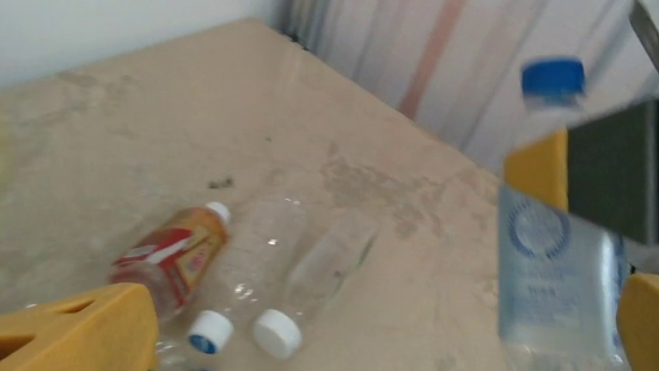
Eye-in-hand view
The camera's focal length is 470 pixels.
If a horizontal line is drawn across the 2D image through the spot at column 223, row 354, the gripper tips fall above it.
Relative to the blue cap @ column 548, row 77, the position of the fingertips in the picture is lower.
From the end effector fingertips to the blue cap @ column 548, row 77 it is 18.1 cm.
